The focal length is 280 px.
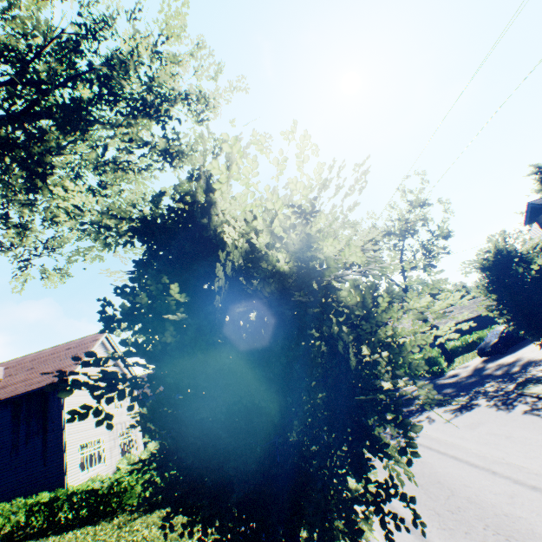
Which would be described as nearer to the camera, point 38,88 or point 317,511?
point 317,511

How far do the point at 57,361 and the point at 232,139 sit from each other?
1054 inches

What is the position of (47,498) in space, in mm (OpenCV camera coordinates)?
(-10554, 10714, 13083)

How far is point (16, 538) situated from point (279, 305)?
19.5 meters

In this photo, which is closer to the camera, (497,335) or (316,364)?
(316,364)

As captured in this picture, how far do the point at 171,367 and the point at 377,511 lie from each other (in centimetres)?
180

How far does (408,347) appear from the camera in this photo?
76.3 inches

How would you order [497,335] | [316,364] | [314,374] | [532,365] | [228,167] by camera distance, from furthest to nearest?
1. [497,335]
2. [532,365]
3. [228,167]
4. [314,374]
5. [316,364]

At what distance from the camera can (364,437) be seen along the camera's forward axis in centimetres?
219

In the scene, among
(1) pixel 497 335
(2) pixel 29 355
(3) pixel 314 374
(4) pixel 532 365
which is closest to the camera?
(3) pixel 314 374

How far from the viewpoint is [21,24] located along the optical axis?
4.10 metres

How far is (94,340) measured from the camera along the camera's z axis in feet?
77.9

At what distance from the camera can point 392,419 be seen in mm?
2269

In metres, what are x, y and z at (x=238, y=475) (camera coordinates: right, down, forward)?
(-0.27, 1.71, 2.31)

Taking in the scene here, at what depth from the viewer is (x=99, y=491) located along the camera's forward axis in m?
13.3

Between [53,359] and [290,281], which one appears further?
[53,359]

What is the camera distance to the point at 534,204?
1015 inches

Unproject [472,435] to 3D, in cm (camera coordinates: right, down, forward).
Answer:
(700, 574, 961)

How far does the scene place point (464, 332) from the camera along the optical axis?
3610 cm

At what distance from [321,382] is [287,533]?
5.85 ft

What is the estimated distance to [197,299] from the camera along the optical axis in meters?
3.42

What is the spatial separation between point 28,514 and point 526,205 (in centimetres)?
4245

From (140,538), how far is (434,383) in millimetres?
20052
